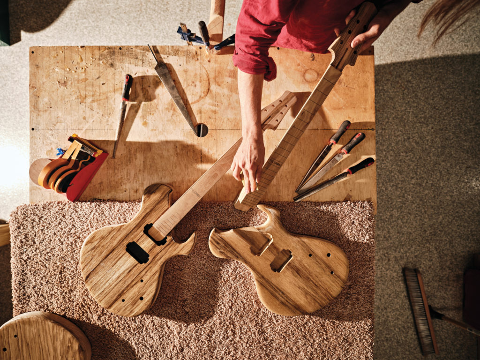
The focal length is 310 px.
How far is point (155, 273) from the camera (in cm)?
105.4
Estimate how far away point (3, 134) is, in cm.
141.1
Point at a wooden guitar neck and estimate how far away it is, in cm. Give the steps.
Pixel: (219, 168)
Endpoints: (159, 231), (293, 94)
Size in pixels = √((293 − 159)² + (231 − 94)²) = 192 px
Physical size ≈ 64.7 cm
Distance = focal length × physical size / size in pixels = 310 × 64.7 / 192 = 104.5 cm
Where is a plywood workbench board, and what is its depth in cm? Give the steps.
Pixel: (207, 101)
Endpoints: (30, 105), (373, 129)
Size in pixels = √((373 − 30)² + (129 − 105)²) = 344 px
Physical size ≈ 123.8 cm
Distance = focal length × physical size / size in pixels = 310 × 123.8 / 344 = 111.6 cm
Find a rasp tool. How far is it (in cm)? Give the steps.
Pixel: (176, 95)
Endpoints: (148, 45), (202, 136)
Size in pixels = √((202 − 148)² + (136 − 45)²) = 106 px
Physical size ≈ 37.8 cm
Distance = focal length × physical size / size in pixels = 310 × 37.8 / 106 = 110.5 cm
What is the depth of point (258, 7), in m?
0.71
